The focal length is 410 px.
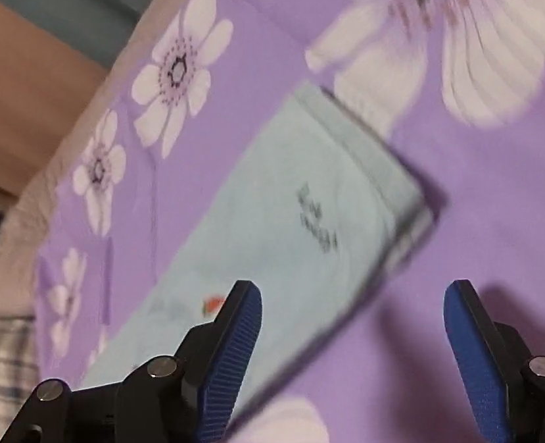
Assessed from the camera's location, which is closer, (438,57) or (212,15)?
(438,57)

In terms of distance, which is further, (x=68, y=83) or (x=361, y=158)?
(x=68, y=83)

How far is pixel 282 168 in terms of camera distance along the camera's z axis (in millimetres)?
241

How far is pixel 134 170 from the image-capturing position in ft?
2.032

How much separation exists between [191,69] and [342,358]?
50.5 cm

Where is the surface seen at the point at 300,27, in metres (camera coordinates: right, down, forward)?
(0.020, -0.177, 0.344)

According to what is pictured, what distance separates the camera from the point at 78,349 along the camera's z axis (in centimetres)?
63.5

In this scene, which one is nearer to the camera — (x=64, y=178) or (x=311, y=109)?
(x=311, y=109)

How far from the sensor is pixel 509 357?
7.3cm

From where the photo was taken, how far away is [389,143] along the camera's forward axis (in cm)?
19.2

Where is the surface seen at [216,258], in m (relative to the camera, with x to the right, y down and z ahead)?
(-0.038, 0.025, 0.275)

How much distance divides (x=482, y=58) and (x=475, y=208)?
0.078m

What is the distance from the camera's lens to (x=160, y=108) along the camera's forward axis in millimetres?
599

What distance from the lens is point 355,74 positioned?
0.241m

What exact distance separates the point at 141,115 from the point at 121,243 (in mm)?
210

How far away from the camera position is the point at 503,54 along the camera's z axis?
152 millimetres

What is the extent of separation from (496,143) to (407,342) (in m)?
0.087

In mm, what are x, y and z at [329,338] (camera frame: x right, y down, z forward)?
(25, 54, 180)

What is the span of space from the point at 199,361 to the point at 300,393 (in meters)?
0.110

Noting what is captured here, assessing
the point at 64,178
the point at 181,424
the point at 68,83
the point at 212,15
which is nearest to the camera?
the point at 181,424

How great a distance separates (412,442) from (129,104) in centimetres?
67.7

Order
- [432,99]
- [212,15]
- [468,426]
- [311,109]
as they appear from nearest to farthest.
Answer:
1. [468,426]
2. [432,99]
3. [311,109]
4. [212,15]

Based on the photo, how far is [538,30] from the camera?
139 mm
